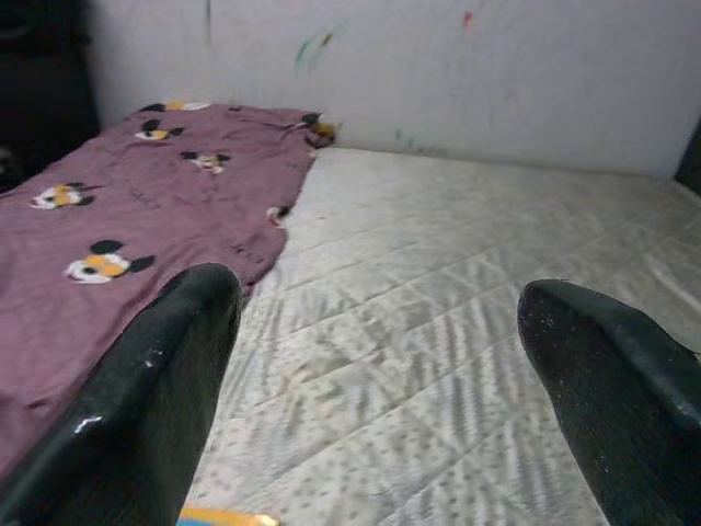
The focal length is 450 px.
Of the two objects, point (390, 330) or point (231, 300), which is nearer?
point (231, 300)

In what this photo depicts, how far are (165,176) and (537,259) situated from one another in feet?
2.755

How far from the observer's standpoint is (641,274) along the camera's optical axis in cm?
87.4

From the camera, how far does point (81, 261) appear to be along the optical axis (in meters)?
0.753

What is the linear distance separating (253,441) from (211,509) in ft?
0.288

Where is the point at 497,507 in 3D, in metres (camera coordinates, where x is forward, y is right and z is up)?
(0.457, 0.149, -0.251)

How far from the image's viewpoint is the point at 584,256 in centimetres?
91.6

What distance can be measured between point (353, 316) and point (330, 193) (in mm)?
466

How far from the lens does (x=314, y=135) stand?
1.323 metres

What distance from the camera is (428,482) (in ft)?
1.561

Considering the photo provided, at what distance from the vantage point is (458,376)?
0.609 metres

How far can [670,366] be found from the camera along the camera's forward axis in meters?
0.062

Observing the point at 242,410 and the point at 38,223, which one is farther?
the point at 38,223

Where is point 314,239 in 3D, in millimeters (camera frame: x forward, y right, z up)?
(898, -76, 49)

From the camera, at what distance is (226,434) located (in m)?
0.510

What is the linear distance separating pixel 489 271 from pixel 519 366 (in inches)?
9.87

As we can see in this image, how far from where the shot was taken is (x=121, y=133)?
1.225m

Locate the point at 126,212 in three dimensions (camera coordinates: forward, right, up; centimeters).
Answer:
(90.1, -45.7, 10.5)

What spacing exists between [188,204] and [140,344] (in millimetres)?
935

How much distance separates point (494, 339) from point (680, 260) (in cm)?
55.0

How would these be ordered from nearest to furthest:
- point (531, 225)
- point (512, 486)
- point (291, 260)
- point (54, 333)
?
point (512, 486) < point (54, 333) < point (291, 260) < point (531, 225)

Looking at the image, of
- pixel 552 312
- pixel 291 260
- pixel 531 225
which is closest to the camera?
pixel 552 312

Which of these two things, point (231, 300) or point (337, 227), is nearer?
point (231, 300)
